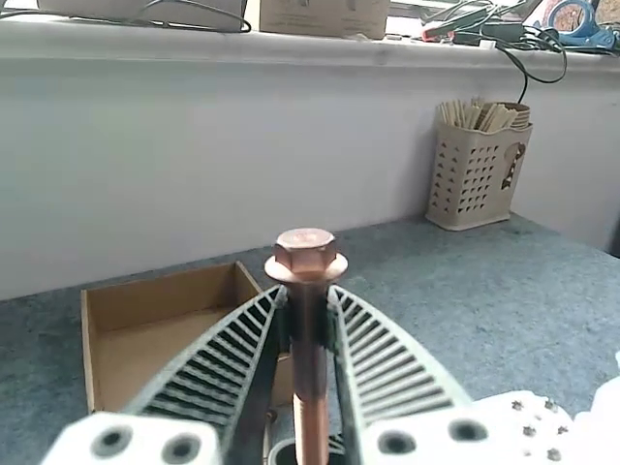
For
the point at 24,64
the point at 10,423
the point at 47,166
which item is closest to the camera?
the point at 10,423

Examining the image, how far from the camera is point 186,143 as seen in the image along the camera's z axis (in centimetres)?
48.7

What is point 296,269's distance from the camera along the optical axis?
0.11 meters

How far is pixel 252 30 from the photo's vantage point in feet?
1.57

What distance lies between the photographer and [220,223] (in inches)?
21.56

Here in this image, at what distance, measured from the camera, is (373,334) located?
0.10 m

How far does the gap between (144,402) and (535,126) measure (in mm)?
829

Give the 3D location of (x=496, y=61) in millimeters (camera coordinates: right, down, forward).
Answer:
(278, -254, 657)

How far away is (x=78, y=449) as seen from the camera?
6.9 cm

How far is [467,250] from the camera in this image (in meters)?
0.63

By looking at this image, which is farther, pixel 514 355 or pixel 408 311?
pixel 408 311

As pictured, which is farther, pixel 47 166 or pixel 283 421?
pixel 47 166

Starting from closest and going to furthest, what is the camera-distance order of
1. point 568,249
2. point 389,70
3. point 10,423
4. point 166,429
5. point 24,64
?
point 166,429 → point 10,423 → point 24,64 → point 389,70 → point 568,249

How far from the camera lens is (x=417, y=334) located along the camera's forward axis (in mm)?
448

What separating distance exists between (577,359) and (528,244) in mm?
268

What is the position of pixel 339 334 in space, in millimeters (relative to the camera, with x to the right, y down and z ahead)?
(7, 24, 101)

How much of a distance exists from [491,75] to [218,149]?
453 millimetres

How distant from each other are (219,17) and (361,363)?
437 mm

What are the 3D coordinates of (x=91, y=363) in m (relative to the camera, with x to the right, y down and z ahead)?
(-0.158, 0.095, 0.316)

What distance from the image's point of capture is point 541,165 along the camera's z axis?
0.82 metres

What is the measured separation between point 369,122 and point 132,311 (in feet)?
1.26

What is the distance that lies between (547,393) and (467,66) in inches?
18.00

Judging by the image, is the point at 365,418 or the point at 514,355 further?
the point at 514,355
